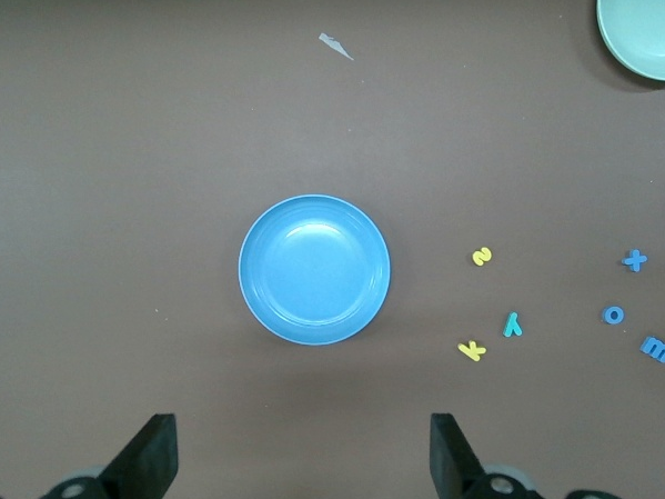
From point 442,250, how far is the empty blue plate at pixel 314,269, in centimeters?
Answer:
Approx. 17.4 cm
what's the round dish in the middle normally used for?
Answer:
serving or eating food
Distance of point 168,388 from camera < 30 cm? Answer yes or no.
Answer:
No
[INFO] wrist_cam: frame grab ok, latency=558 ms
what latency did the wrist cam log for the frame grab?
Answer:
558 ms
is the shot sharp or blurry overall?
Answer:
sharp, mostly in focus
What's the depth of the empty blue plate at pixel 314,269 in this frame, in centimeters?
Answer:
Approx. 57.9 cm
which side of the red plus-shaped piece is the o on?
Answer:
The plus-shaped piece is blue, not red, and the o is below it in the image.
